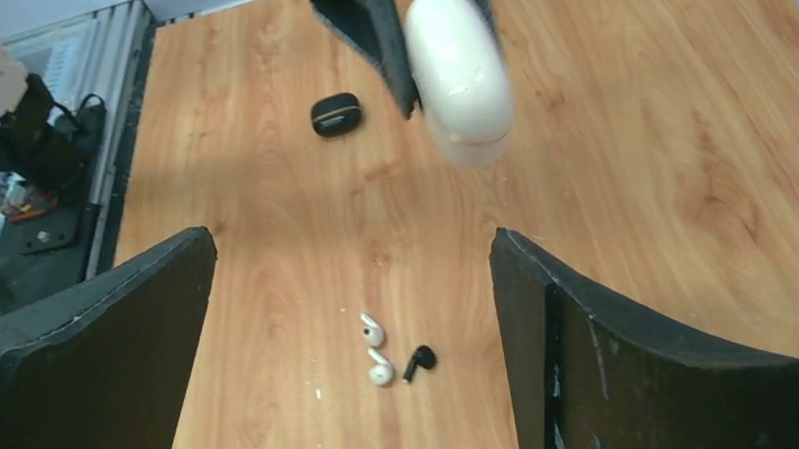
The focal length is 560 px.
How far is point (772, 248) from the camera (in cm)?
41.7
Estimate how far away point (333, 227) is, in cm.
52.6
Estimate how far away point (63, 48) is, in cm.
80.6
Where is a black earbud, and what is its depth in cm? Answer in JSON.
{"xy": [419, 360], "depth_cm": 43.1}
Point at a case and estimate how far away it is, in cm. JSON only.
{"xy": [458, 75], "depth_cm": 15.2}
